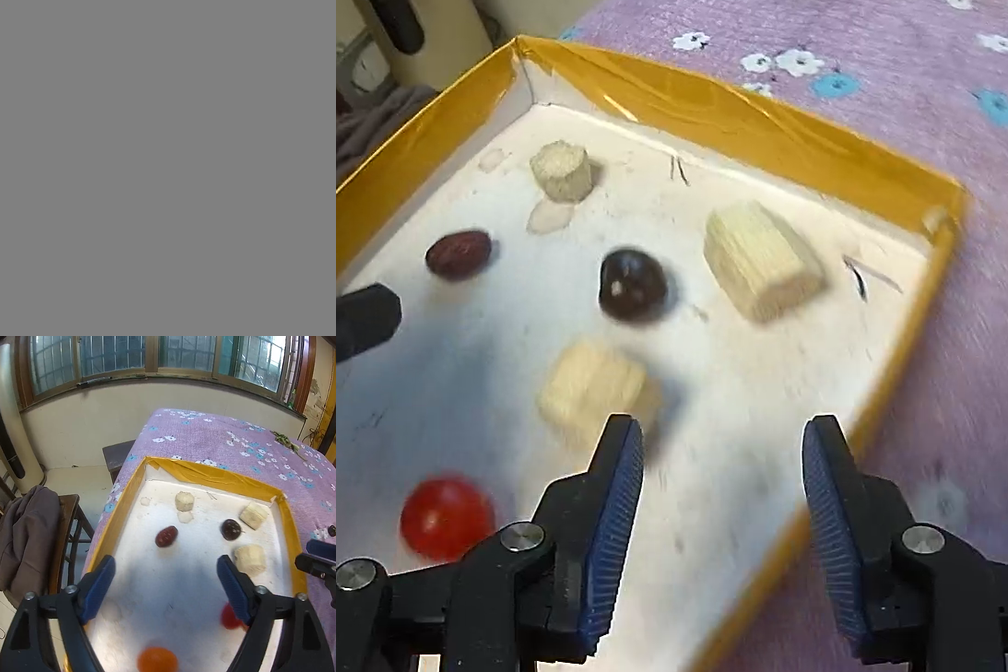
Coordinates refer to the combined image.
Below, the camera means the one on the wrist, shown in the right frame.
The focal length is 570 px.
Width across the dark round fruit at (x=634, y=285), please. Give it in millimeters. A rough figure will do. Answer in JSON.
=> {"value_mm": 24}
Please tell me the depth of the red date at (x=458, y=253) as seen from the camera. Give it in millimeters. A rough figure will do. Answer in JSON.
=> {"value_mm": 217}
